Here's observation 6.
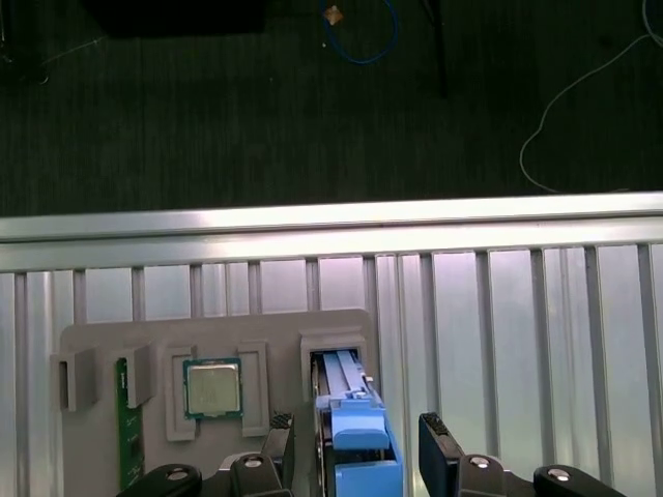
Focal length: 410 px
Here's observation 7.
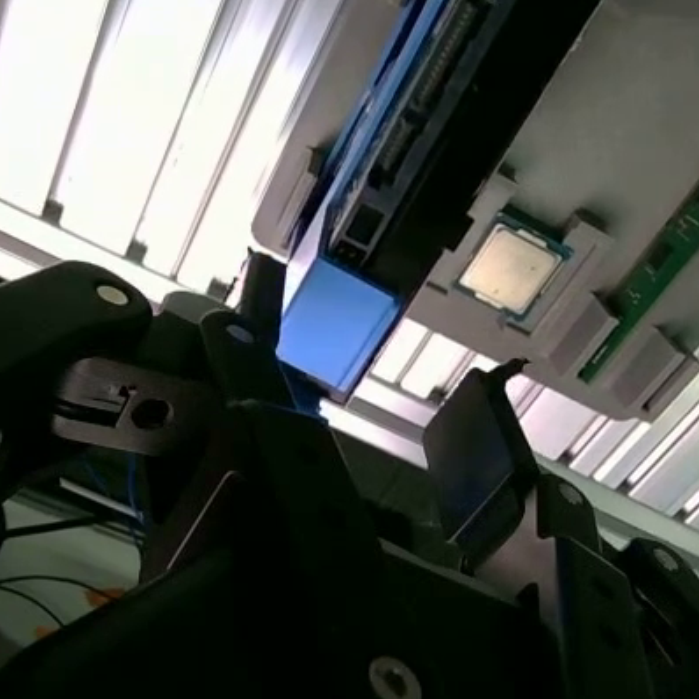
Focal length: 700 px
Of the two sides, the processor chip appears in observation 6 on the left.
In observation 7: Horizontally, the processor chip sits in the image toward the right.
